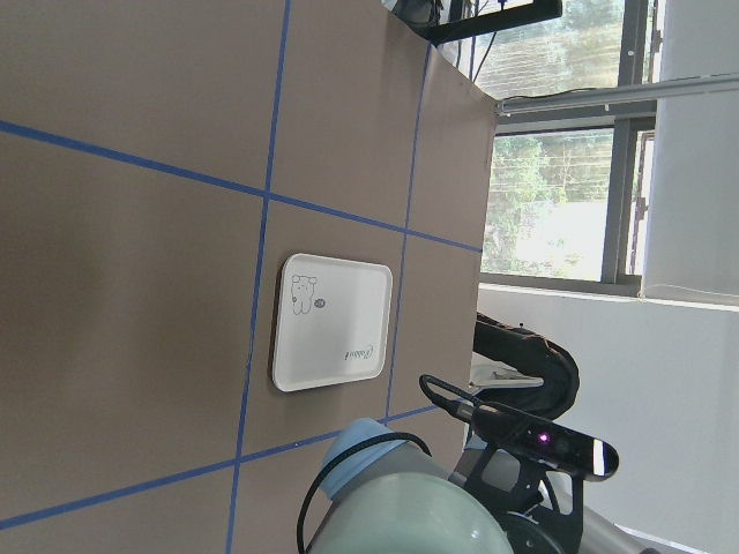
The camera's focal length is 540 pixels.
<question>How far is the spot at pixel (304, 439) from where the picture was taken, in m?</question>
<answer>0.917 m</answer>
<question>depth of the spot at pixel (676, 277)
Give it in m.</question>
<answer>2.204 m</answer>
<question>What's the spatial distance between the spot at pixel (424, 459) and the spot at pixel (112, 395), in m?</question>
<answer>0.400 m</answer>
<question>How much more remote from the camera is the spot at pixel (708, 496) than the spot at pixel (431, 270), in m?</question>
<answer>0.703 m</answer>
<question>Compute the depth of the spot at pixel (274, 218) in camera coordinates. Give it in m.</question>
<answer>0.815 m</answer>
